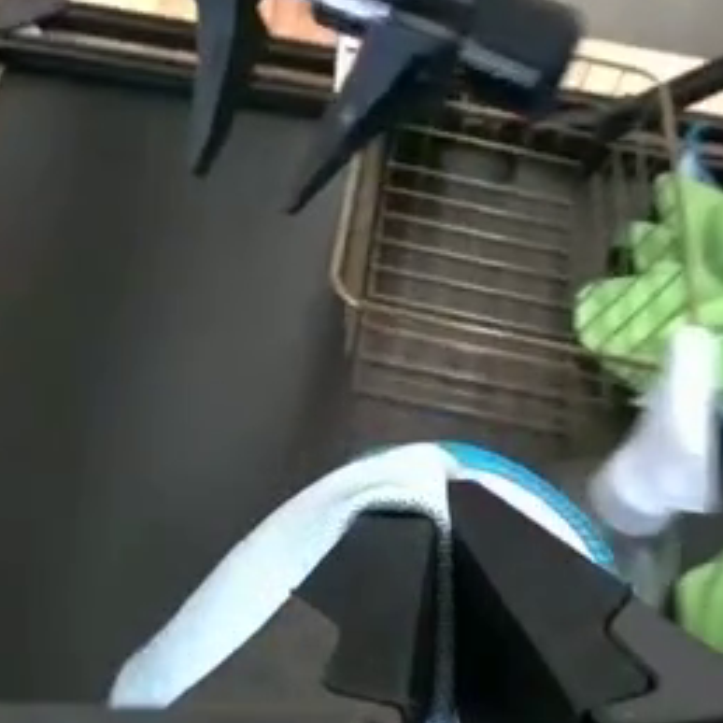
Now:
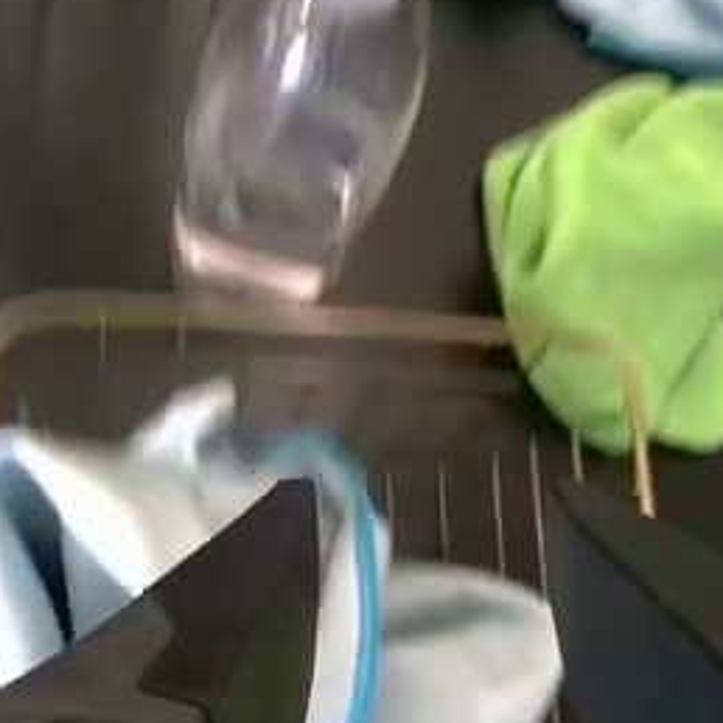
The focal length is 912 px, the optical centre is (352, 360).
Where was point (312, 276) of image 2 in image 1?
hidden
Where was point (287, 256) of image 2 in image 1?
hidden
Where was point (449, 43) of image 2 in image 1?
hidden
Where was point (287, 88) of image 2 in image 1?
hidden
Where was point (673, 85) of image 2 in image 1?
out of view
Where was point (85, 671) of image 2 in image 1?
on the gripper
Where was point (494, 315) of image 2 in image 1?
hidden
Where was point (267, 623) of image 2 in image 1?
on the gripper
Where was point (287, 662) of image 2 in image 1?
on the gripper
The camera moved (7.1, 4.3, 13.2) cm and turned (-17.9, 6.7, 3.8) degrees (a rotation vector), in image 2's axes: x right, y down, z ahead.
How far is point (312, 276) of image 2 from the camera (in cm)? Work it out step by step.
In image 1: hidden, so can't triangulate
Depth by eye ≈ 38.7 cm
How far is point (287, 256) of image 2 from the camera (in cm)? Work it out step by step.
In image 1: hidden, so can't triangulate
Depth by eye ≈ 36.2 cm
